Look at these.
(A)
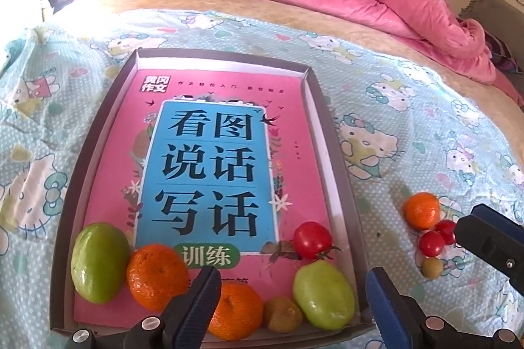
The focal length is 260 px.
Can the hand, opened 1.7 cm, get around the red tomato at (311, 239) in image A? no
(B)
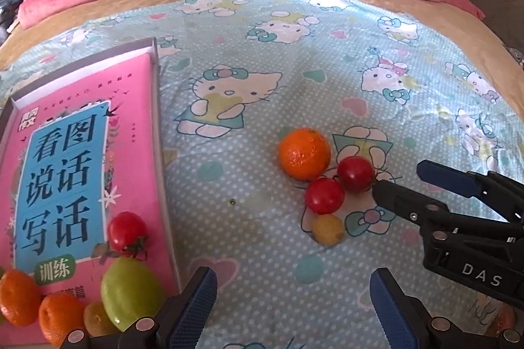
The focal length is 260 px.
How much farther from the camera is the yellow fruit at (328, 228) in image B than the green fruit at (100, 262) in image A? 6.9 cm
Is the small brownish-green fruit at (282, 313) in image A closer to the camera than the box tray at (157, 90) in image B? yes
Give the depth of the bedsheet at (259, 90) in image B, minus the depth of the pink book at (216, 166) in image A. 3.6 cm
